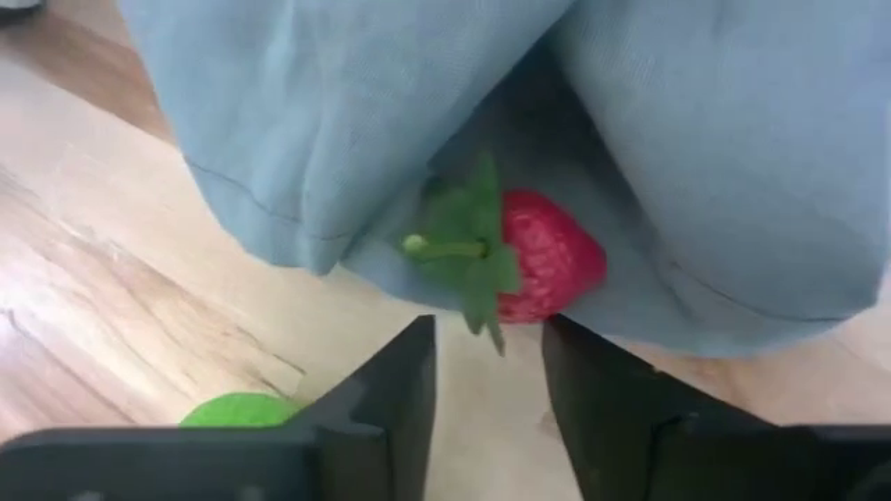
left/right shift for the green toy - left by 2.6 inches
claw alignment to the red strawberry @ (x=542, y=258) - right by 0.4 inches, up by 0.8 inches
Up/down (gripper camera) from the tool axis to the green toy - down
